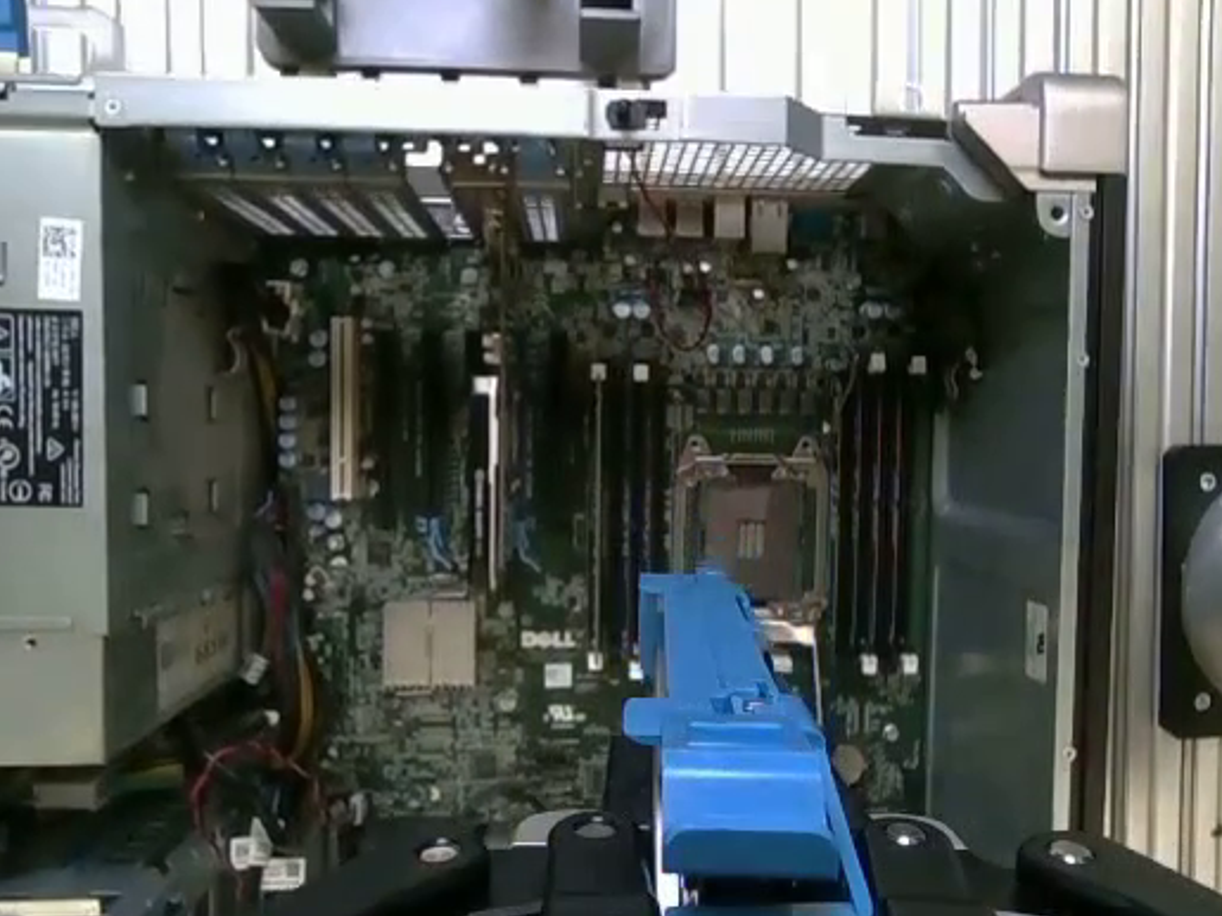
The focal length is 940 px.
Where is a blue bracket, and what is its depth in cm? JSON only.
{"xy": [753, 812], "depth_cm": 10.7}
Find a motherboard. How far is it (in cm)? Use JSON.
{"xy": [527, 433], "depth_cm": 46.3}
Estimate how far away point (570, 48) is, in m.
0.47
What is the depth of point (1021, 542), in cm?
38.6
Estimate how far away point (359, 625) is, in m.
0.46
